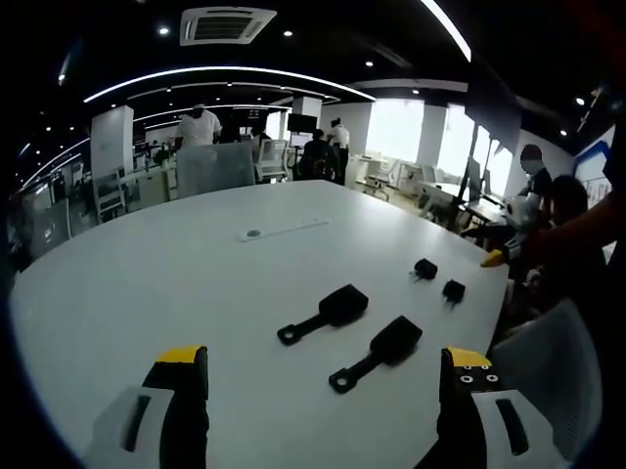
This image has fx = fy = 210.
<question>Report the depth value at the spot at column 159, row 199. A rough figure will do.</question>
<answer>241 centimeters</answer>
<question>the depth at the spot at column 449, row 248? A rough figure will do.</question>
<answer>59 centimeters</answer>
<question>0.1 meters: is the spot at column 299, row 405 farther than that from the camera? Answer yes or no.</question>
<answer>yes</answer>
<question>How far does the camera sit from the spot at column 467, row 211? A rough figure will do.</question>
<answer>78 centimeters</answer>
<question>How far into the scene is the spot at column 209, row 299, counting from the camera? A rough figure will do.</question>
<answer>32 centimeters</answer>
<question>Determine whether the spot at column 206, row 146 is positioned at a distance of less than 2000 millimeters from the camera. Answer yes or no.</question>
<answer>yes</answer>
